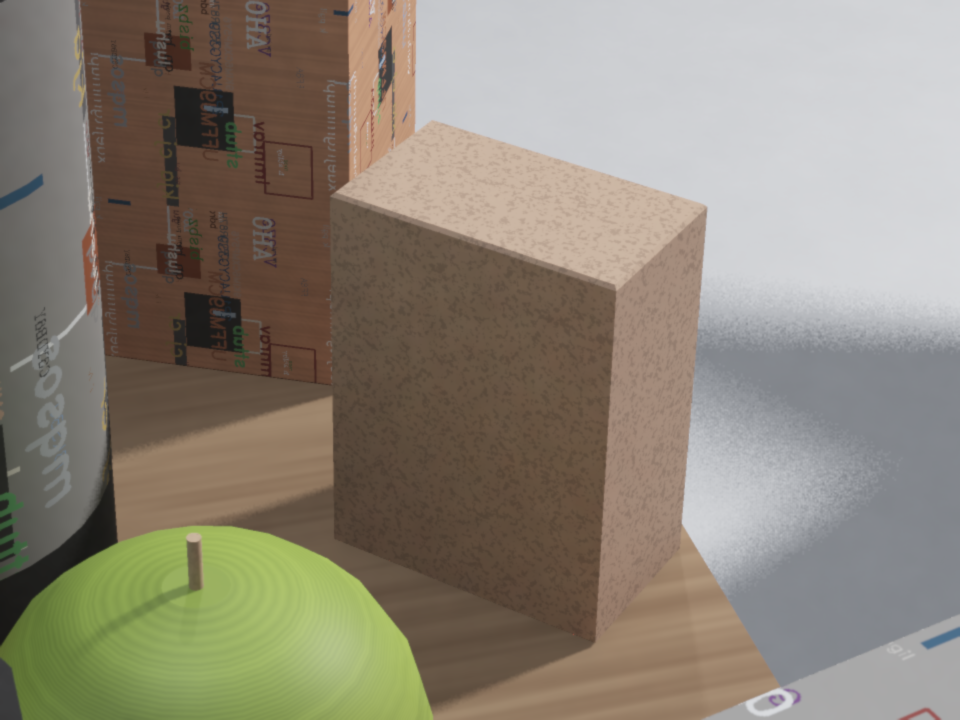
The camera is separated from pixel <768, 519> by 1634 millimetres.
The box located at <513, 373> sits 507 millimetres from the camera.
From the viewpoint of this photo, pixel <27, 477> is 475 millimetres away.
In this image, the depth of pixel <529, 502> is roughly 521 millimetres.
The scene depth at pixel <665, 462> is 534 millimetres.
Looking through the camera, pixel <32, 197> is about 448 millimetres away.
In camera coordinates, pixel <39, 112> has a depth of 443 millimetres.
